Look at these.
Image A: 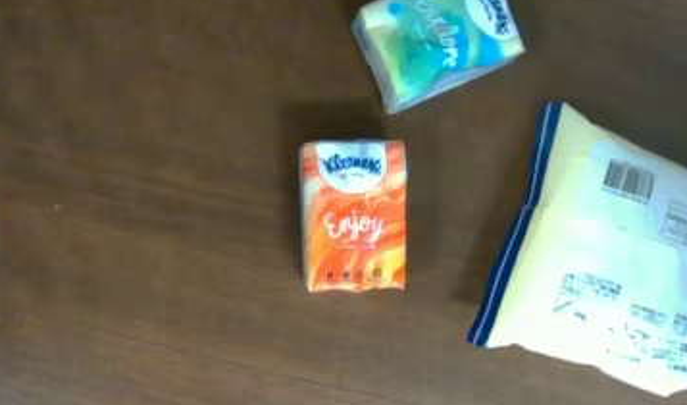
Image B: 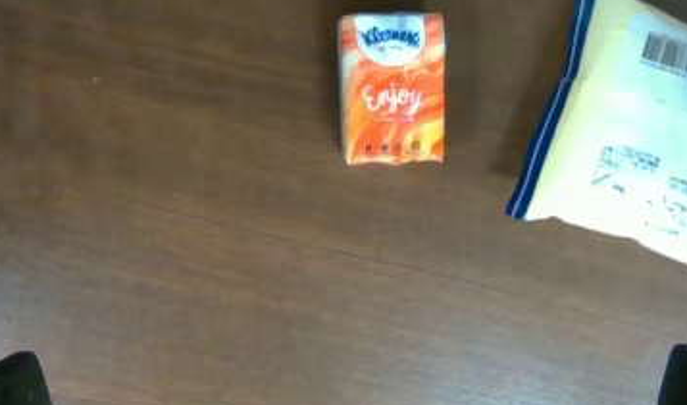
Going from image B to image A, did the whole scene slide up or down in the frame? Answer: down
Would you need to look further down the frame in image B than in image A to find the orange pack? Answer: no
